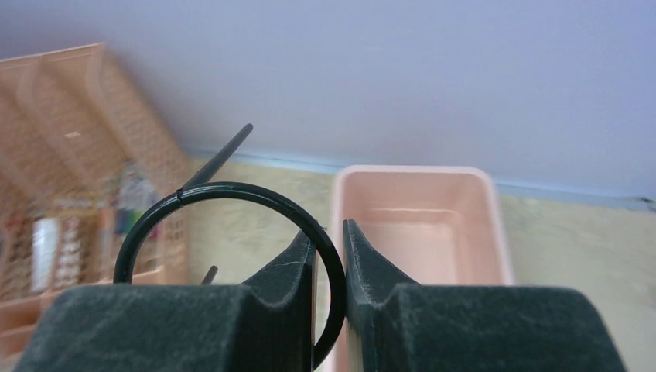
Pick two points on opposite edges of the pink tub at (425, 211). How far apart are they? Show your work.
Physical size ~ 21.5 cm
Edges: (330, 225), (501, 225)
Apparent size = 501 - 330 = 171 px
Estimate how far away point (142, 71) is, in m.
0.510
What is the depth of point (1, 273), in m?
0.494
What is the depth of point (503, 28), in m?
0.364
